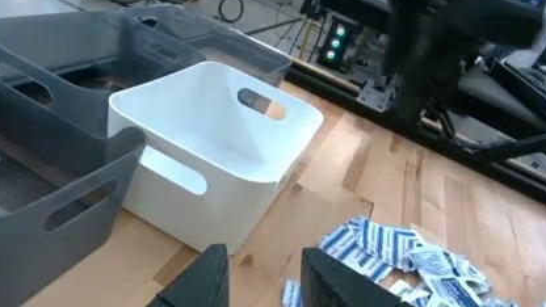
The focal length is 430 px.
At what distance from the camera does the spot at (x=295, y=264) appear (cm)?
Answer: 35.8 cm
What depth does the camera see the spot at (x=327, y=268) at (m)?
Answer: 0.092 m
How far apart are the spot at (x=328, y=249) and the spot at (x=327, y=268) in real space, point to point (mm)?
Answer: 304 mm
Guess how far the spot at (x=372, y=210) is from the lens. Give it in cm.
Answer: 49.4 cm
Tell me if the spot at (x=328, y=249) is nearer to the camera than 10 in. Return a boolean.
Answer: False
